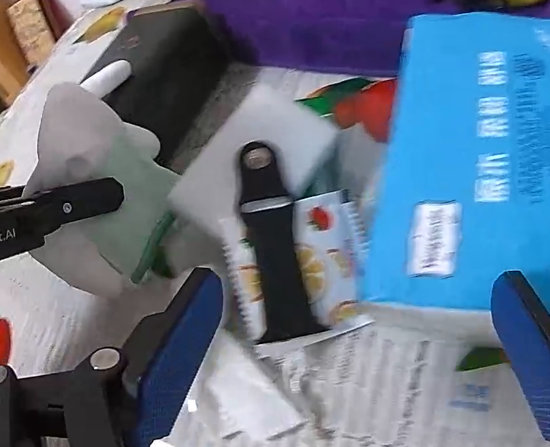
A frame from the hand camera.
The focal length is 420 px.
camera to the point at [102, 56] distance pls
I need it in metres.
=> 0.283 m
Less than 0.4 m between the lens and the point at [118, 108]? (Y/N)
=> Y
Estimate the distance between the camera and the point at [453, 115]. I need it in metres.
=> 0.152 m
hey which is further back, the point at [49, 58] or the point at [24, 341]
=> The point at [49, 58]
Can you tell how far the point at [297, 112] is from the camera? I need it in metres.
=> 0.208 m
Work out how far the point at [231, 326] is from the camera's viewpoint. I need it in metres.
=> 0.210 m
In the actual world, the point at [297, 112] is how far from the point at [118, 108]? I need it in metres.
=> 0.115 m
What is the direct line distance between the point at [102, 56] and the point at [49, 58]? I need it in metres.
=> 0.291 m
